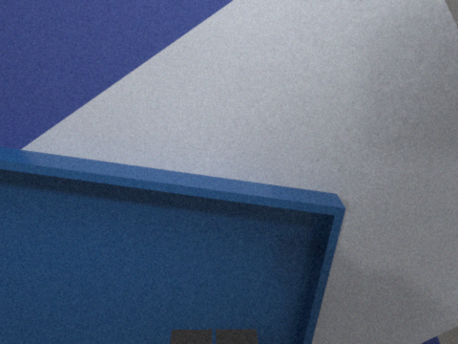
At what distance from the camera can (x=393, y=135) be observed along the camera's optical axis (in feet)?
0.983

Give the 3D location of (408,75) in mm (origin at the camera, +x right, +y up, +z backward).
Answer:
(110, 59, -288)

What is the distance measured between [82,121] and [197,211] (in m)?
0.096

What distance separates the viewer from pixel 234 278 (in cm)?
32.8

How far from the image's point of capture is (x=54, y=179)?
0.994 ft

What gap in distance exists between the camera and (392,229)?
0.321 metres

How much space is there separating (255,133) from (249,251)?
0.084 metres

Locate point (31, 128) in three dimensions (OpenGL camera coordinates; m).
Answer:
(-0.129, 0.028, -0.295)

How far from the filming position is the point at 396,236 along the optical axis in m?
0.323

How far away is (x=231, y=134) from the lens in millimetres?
298

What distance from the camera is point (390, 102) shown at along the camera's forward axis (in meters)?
0.293

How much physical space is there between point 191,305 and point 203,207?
78mm

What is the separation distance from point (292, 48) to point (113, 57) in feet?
0.359

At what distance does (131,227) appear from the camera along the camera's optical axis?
0.315m

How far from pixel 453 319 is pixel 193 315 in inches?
7.48

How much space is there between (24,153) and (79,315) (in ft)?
0.422

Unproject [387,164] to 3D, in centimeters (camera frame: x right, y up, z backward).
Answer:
(10.3, 0.5, -30.6)

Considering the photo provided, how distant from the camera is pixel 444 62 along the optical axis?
286 mm
